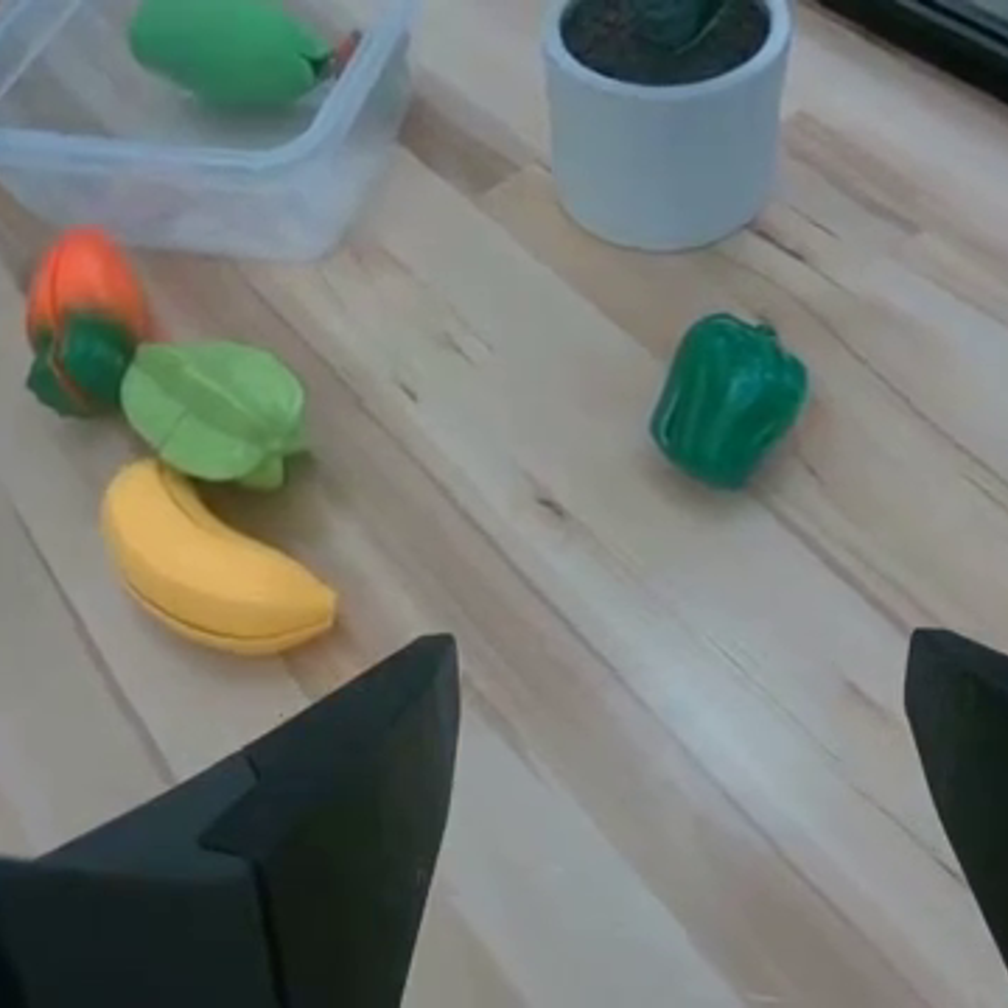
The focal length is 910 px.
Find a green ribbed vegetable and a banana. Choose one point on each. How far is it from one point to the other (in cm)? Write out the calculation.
Green ribbed vegetable: at (737, 382), depth: about 29.5 cm
Banana: at (214, 583), depth: about 27.6 cm
Gap in the image plane: about 17.4 cm
Depth gap = 29.5 - 27.6 = 1.9 cm
Distance = sqrt(gap in the image plane^2 + depth gap^2) = sqrt(17.4^2 + 1.9^2) = 17.5 cm
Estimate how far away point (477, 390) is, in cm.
34.9
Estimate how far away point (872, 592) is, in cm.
29.9
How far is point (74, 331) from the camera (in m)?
0.327
